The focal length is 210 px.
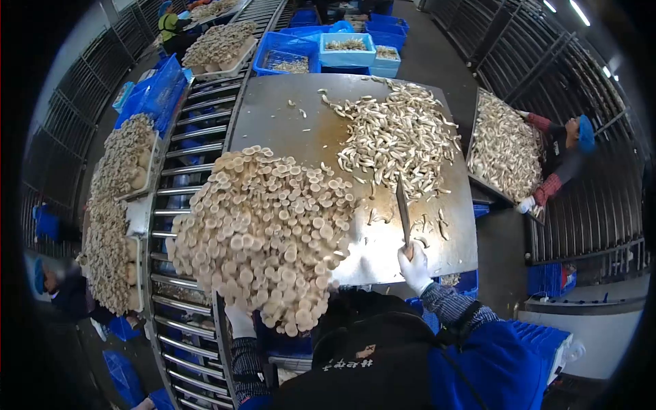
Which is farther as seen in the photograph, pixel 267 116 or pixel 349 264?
pixel 267 116

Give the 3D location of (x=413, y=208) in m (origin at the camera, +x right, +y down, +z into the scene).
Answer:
(0.340, 0.015, 0.929)

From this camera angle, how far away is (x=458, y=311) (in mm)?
388

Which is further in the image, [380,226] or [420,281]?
[380,226]

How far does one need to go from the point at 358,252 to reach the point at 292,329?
1.701 feet

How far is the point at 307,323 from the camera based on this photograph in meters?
0.396

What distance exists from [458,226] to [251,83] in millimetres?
1436

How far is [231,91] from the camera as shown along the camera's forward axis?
3.721 feet

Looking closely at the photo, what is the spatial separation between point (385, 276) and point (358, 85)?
1049mm

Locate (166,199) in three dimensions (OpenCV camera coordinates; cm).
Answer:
(-106.7, -2.9, 96.3)

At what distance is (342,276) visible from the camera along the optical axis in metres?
0.852

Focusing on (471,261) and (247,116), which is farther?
(247,116)

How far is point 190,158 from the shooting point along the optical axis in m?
1.317

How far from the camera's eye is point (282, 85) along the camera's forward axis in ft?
3.453

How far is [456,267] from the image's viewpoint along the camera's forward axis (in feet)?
2.897

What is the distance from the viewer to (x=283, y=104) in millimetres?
1017

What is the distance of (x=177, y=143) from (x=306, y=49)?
1303mm

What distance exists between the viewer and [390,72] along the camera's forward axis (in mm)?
2016

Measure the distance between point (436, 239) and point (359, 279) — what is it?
404mm

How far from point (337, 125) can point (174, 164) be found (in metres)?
1.178

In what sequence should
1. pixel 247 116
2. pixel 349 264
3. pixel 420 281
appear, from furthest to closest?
pixel 247 116, pixel 349 264, pixel 420 281

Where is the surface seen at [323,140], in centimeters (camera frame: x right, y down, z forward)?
(-8.1, -31.1, 97.8)

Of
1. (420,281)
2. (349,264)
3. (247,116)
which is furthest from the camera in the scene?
(247,116)
